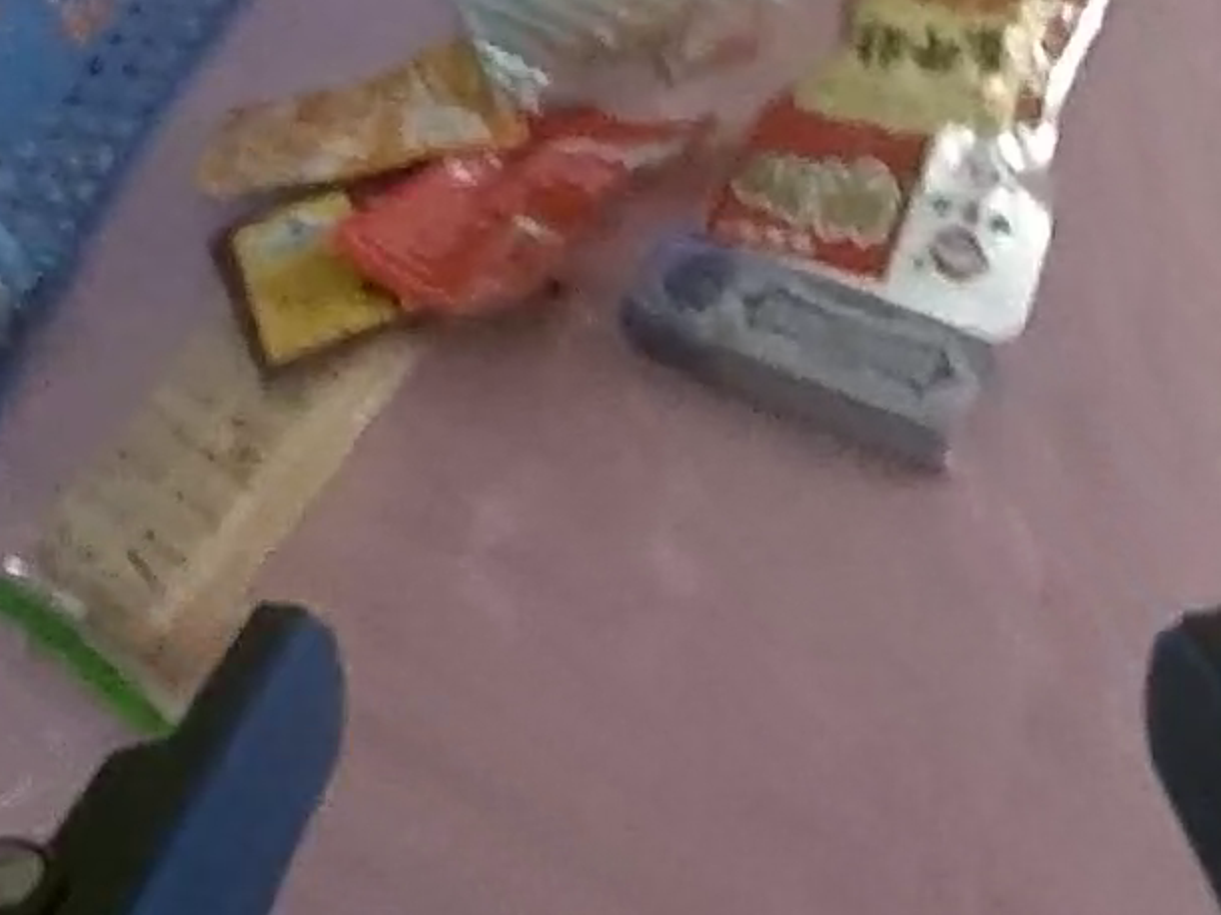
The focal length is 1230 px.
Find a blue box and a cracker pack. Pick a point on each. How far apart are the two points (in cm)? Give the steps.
Blue box: at (804, 348), depth ~ 26.2 cm
Cracker pack: at (216, 474), depth ~ 26.5 cm
Gap in the image plane ~ 13.9 cm
Depth gap = 26.5 - 26.2 = 0.3 cm
Distance = sqrt(gap in the image plane**2 + depth gap**2) = sqrt(13.9**2 + 0.3**2) = 13.9 cm
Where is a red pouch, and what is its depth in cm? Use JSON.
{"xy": [518, 204], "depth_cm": 29.5}
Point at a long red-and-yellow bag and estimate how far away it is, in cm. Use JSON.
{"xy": [938, 54], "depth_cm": 30.4}
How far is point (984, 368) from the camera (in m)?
0.26
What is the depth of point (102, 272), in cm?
32.1
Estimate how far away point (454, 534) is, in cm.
26.4
